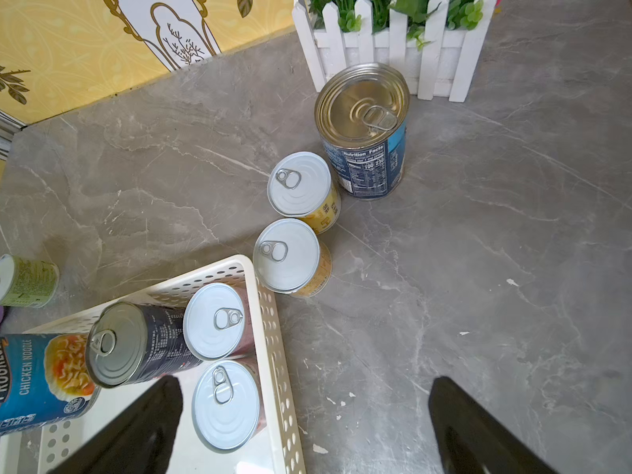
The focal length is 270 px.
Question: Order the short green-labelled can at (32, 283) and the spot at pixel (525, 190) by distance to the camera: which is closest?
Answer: I'd say the spot at pixel (525, 190).

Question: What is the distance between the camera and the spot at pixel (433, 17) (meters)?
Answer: It's roughly 0.27 m from the lens.

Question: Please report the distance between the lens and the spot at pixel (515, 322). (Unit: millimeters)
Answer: Maybe 274 mm.

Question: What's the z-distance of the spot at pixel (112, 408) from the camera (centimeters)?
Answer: Estimated at 34 cm.

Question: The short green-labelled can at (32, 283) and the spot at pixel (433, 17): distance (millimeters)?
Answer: I get 645 mm.

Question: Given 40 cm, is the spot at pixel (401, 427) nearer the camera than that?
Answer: yes

